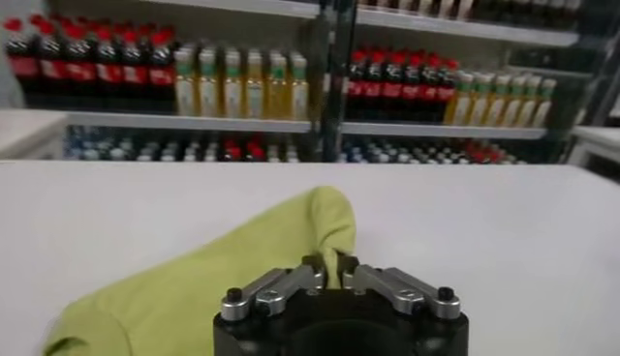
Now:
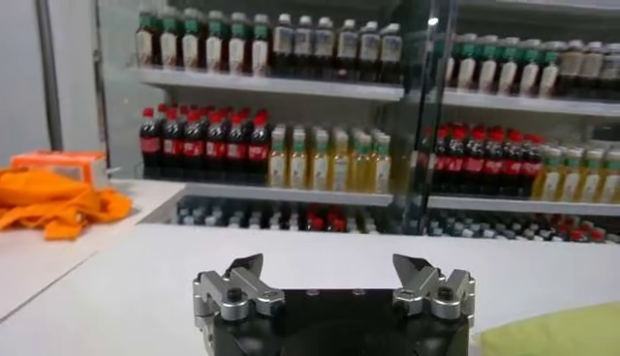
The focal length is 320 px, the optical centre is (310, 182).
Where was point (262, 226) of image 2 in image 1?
[176, 158]
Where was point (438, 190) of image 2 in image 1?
[356, 115]
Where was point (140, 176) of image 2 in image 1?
[21, 105]
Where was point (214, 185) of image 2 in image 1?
[114, 114]
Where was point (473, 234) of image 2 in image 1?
[389, 159]
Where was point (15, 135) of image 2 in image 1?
out of view
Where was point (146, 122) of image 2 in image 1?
[14, 38]
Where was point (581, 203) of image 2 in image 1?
[487, 127]
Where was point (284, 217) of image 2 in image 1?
[201, 147]
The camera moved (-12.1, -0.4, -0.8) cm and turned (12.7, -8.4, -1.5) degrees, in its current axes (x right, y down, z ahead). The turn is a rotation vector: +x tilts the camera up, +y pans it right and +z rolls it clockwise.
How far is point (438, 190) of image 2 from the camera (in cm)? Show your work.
In image 1: (356, 115)
Lens distortion: small
Corrected for the turn = (356, 115) rotated by (-12.7, 8.4, 1.5) degrees = (405, 188)
Parallax in x = 405 - 438 = -33 px
Pixels from centre = 405 - 310 = 95 px
Depth = (focal length * move right - pixels from centre * move ahead) / parallax = (320 * (-12.1) - 95 * (-0.8)) / (-33) = (-3872 - (-76)) / (-33) = -3796 / (-33) = 115.0 cm
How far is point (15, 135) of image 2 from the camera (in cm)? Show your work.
In image 1: out of view, so can't triangulate
Depth by eye ~ 152.1 cm
